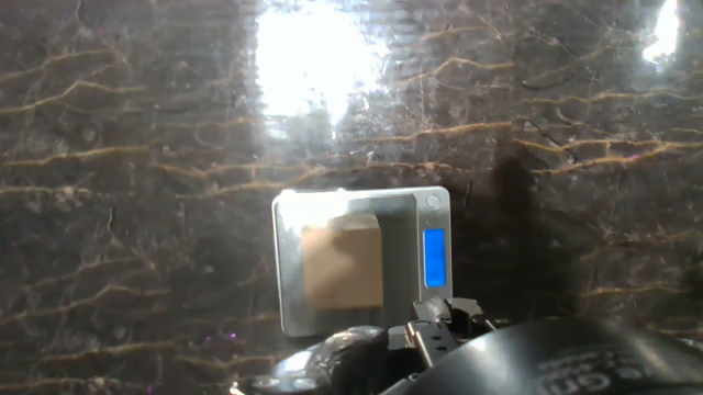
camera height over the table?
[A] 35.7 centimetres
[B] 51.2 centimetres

A

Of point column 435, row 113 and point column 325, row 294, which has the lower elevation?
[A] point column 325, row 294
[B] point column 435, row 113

B

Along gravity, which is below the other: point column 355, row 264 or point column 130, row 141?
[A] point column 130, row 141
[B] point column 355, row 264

A

